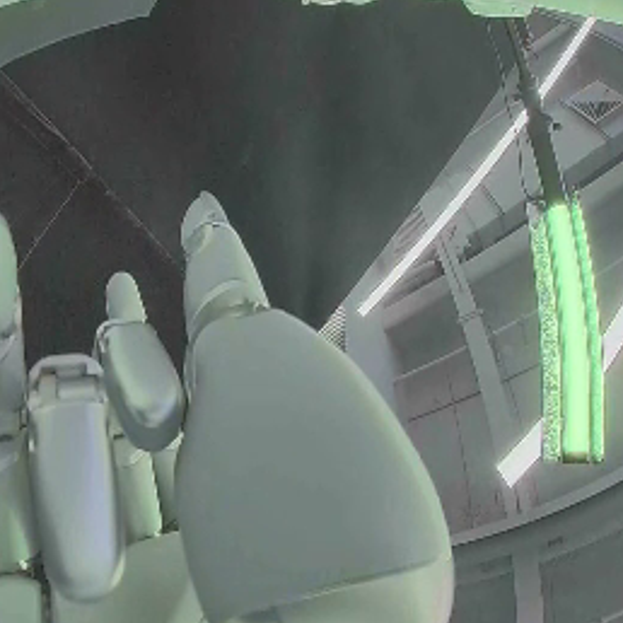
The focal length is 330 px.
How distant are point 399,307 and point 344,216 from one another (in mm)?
2051

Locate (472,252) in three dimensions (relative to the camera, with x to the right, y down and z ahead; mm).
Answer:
(1652, -479, 3203)

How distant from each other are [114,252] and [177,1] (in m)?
0.588

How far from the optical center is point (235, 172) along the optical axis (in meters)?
1.004

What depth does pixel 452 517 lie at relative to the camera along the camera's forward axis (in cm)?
226.5

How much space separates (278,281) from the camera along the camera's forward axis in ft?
4.240

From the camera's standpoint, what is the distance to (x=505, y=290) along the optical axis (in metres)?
2.746

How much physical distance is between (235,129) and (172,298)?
18.27 inches

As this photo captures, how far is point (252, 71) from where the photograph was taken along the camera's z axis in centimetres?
87.1

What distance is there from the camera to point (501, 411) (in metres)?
1.990

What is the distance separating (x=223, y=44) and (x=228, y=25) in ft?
0.157

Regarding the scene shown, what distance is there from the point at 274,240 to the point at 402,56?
72.4cm

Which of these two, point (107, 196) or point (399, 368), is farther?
point (399, 368)

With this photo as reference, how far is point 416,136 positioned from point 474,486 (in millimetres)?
2101

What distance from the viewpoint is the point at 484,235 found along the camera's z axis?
318.2 cm

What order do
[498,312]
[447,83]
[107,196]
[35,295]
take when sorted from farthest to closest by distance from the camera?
[498,312]
[447,83]
[107,196]
[35,295]

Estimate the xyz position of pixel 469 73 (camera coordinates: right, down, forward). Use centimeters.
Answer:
(70.6, -77.9, 120.4)

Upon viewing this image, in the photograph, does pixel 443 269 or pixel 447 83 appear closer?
pixel 447 83

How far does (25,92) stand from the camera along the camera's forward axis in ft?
1.838

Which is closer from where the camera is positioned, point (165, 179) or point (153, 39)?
point (153, 39)

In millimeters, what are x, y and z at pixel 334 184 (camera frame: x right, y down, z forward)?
(94, -370, 1185)

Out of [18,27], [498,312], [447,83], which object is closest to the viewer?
[18,27]

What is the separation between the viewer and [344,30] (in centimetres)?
92.6
